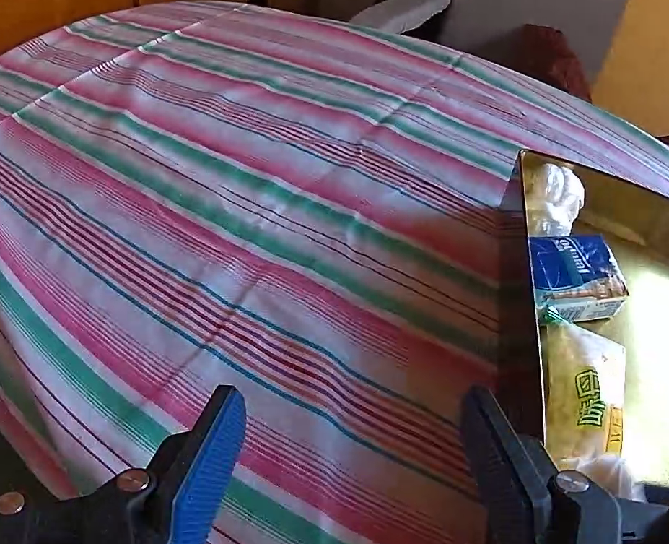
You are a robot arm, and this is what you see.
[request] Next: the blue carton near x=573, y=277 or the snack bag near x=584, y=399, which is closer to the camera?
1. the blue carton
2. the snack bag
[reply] 2
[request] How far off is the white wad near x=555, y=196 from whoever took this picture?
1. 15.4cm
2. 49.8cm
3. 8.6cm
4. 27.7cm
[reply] 4
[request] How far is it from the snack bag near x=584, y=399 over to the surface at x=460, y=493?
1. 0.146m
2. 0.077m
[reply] 2
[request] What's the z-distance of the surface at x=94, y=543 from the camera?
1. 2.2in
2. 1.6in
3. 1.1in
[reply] 1
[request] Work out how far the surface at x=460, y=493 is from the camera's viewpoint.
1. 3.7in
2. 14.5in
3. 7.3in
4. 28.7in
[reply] 3
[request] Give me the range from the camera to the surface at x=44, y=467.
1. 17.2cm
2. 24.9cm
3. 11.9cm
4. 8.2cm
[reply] 1
